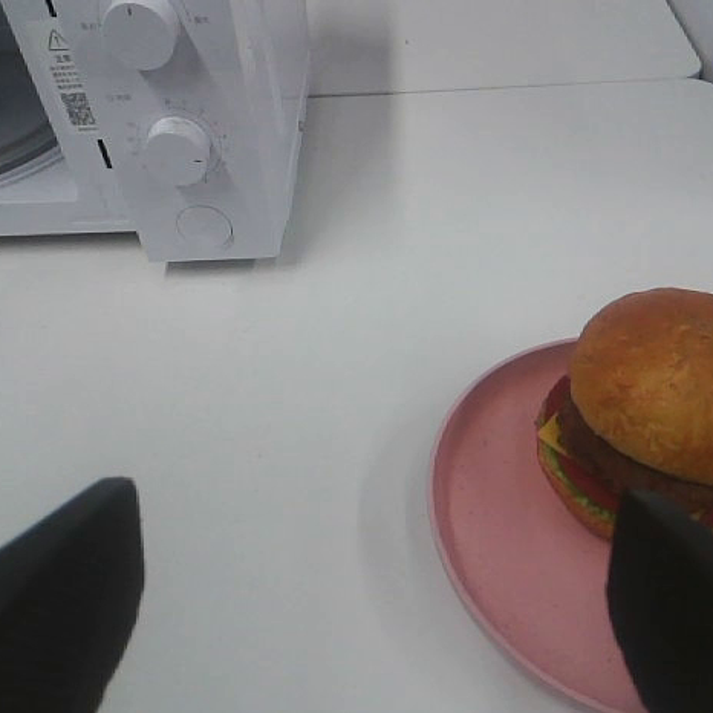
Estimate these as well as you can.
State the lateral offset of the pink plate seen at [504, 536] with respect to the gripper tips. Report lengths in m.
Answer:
right: 0.063
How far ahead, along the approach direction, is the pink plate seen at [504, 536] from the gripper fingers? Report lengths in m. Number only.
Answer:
0.208
